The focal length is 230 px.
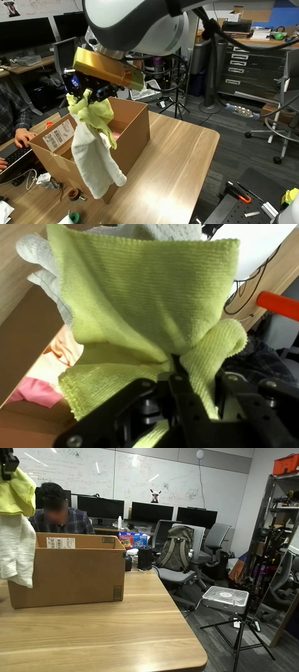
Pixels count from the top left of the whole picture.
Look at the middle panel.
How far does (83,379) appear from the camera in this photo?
6.25 inches

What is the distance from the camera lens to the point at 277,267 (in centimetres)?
107.3

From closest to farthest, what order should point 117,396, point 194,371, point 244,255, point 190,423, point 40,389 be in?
1. point 190,423
2. point 117,396
3. point 194,371
4. point 40,389
5. point 244,255

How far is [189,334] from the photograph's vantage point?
5.73 inches

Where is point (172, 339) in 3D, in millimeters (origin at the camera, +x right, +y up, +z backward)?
(15, -2, -152)

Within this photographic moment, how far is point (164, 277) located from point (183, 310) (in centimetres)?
2.3

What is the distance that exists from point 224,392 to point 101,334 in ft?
0.332

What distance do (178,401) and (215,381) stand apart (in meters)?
0.047

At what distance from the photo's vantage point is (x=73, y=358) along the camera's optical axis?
1.984 ft

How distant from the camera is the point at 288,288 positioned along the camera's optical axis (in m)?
1.361

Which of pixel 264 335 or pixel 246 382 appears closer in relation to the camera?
pixel 246 382

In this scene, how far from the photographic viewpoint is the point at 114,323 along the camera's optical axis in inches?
6.46

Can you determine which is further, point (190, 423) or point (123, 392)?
point (123, 392)

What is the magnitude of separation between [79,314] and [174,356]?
7.7 cm

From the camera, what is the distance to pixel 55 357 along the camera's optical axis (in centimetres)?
58.8

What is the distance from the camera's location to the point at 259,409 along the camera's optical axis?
9.3 cm

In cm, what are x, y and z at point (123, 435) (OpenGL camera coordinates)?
(-1.1, -4.4, -10.0)
